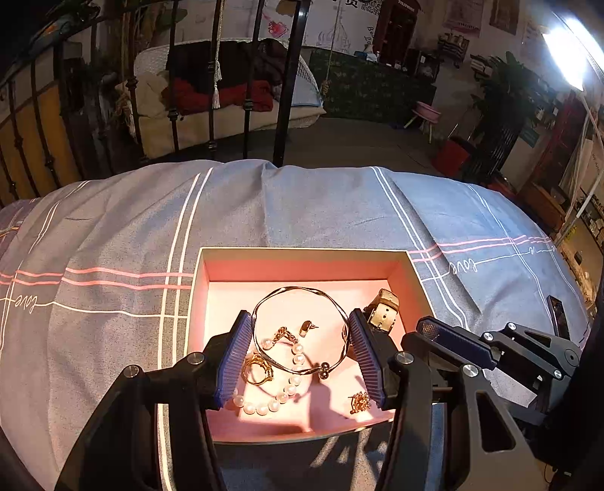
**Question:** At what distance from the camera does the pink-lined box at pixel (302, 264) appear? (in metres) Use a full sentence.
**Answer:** From where the picture was taken, the pink-lined box at pixel (302, 264) is about 0.212 metres away.

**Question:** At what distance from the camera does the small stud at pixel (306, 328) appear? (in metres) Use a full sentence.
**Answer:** From where the picture was taken, the small stud at pixel (306, 328) is about 0.196 metres away.

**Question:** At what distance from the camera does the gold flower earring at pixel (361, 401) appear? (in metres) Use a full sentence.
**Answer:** From where the picture was taken, the gold flower earring at pixel (361, 401) is about 0.160 metres away.

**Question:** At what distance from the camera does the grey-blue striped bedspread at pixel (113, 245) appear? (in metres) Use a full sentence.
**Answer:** From where the picture was taken, the grey-blue striped bedspread at pixel (113, 245) is about 0.191 metres away.

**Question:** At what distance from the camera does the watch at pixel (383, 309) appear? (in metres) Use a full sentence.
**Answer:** From where the picture was taken, the watch at pixel (383, 309) is about 0.160 metres away.

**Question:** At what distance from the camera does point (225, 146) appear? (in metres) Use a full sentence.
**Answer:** From where the picture was taken, point (225, 146) is about 1.105 metres away.

